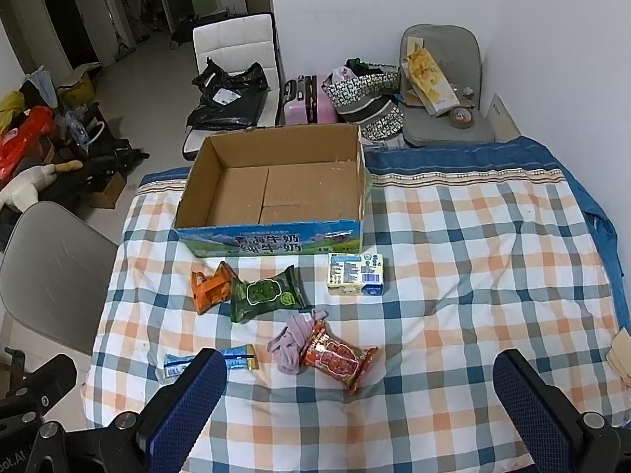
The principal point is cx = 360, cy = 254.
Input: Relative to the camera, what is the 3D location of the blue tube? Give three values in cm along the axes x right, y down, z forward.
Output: (-19.2, 15.8, 46.9)
